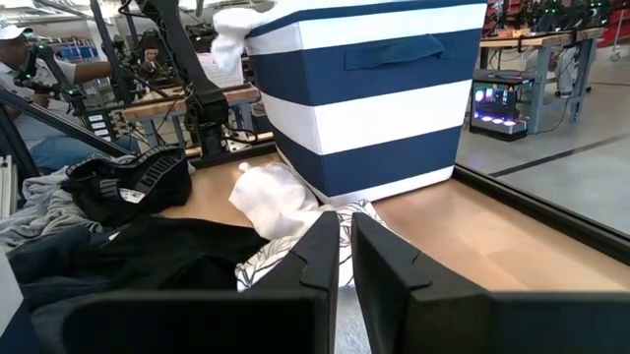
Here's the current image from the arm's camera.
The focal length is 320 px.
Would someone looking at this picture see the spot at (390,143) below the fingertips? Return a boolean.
false
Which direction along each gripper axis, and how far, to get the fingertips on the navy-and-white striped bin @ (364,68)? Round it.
right: 0.05 metres, then up: 0.04 metres, then forward: 0.32 metres
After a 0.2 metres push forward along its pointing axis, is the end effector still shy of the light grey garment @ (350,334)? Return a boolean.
false
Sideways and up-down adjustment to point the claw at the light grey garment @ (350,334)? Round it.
right: 0.02 metres, then down: 0.16 metres
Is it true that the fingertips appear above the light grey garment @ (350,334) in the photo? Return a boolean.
true
